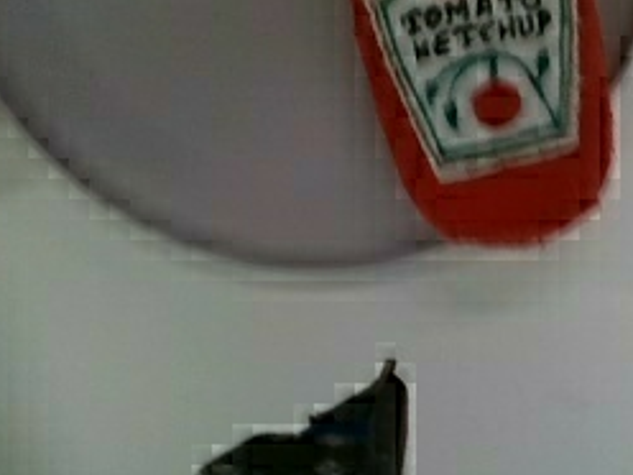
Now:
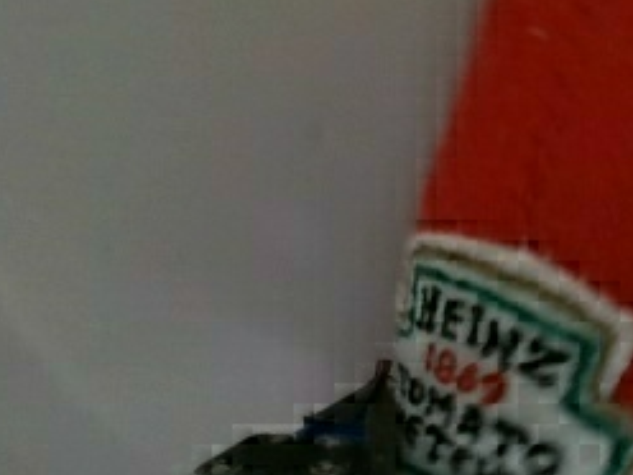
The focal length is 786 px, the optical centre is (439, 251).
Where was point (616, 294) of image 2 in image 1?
out of view
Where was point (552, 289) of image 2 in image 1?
out of view
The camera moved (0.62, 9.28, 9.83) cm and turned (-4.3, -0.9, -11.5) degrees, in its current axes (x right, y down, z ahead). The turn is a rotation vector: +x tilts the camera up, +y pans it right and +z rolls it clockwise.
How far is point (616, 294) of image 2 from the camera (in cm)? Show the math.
Same point in image 1: out of view, so can't triangulate
Depth ≈ 16.9 cm
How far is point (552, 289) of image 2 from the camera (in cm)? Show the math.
Same point in image 1: out of view, so can't triangulate
Depth ≈ 16.9 cm
